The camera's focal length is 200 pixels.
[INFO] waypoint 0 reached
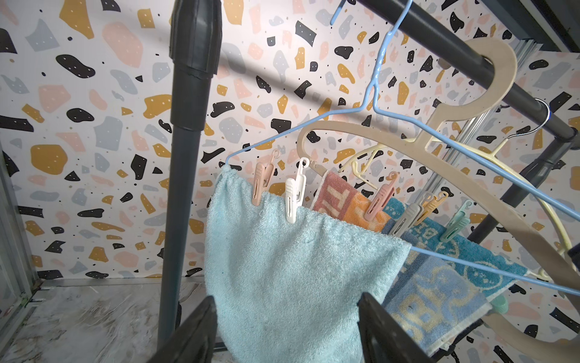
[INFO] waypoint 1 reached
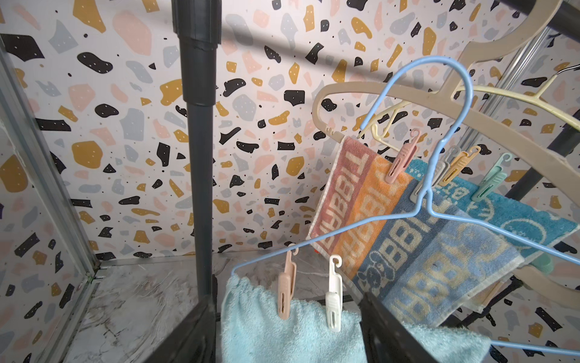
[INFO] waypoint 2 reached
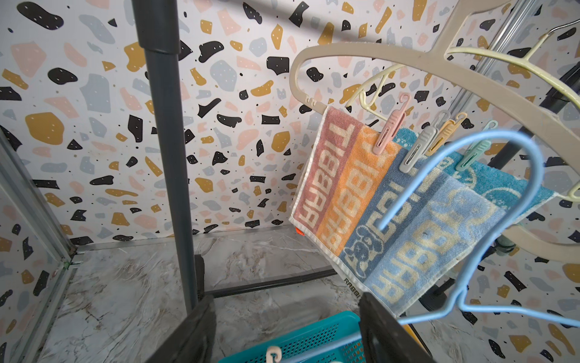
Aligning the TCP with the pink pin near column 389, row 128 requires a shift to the right.
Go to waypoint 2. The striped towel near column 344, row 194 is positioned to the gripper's right.
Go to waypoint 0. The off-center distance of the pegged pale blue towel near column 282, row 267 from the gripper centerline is 6 millimetres left.
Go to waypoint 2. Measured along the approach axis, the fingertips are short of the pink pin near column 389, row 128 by 205 millimetres.
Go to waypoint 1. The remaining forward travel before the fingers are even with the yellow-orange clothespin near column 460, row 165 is 223 millimetres.
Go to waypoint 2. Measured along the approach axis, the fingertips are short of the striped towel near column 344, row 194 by 232 millimetres.
